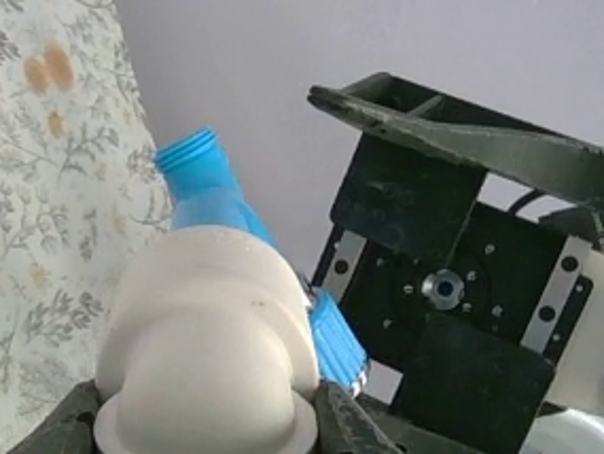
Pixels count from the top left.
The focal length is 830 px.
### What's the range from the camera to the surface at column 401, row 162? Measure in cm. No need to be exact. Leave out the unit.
32

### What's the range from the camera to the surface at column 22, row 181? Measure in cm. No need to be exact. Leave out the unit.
58

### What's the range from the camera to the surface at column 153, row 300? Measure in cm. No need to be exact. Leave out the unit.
13

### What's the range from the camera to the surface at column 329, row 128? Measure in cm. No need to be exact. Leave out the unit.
83

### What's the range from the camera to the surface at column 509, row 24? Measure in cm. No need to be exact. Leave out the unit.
78

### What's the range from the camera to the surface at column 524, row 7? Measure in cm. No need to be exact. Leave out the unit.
77

